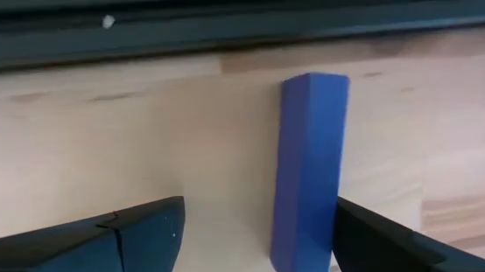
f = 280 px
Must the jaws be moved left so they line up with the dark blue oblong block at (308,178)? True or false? false
